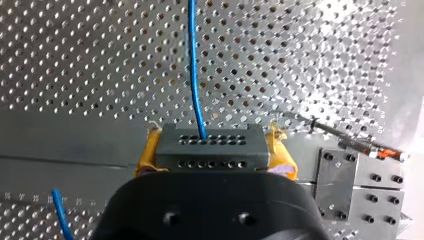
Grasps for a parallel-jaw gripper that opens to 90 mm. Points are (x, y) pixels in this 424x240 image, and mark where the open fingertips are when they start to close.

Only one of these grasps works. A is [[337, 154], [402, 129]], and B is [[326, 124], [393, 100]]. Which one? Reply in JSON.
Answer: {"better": "A", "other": "misses"}

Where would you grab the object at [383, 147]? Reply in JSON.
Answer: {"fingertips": [[369, 164], [374, 127]]}

